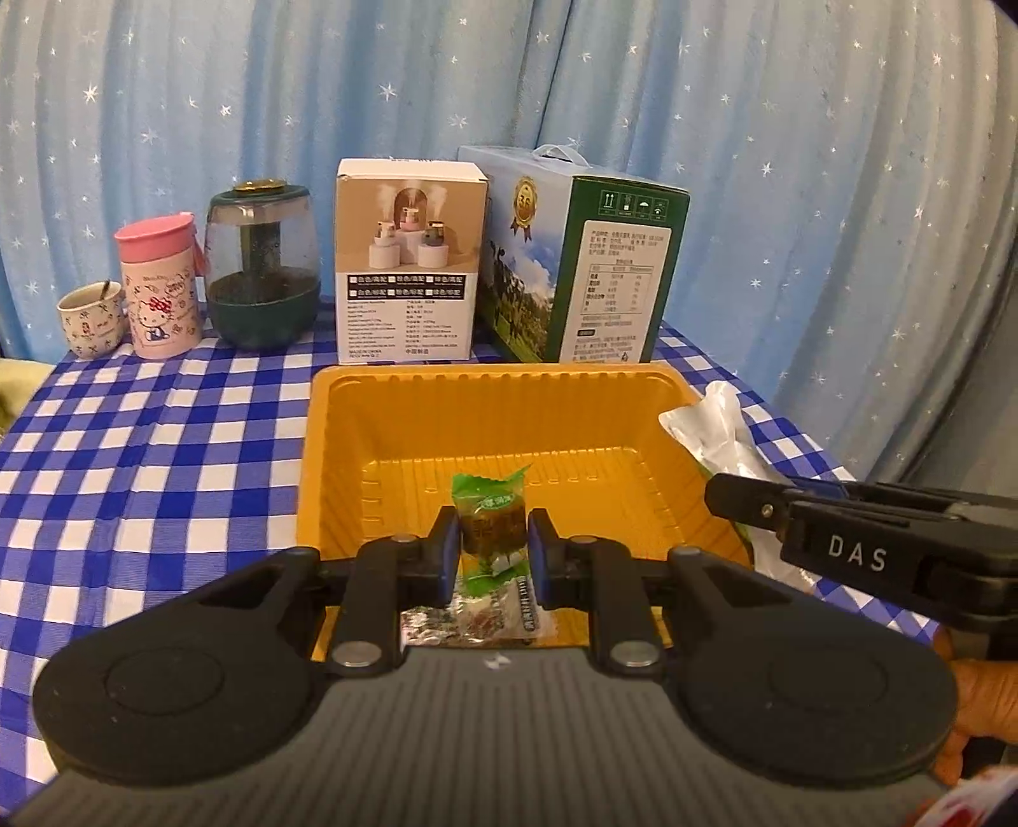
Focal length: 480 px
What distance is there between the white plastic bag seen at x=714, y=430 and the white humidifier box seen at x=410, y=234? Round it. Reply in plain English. It comes to 31 centimeters.
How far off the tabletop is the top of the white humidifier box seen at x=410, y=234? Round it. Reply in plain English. Its top is 15 centimeters up.
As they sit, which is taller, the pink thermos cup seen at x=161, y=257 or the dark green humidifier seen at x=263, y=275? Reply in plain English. It's the dark green humidifier.
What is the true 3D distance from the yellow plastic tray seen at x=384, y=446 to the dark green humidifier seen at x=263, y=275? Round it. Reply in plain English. ~24 centimeters
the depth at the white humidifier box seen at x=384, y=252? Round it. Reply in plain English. 40 centimeters from the camera.
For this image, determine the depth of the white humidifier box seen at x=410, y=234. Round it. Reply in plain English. 40 centimeters.
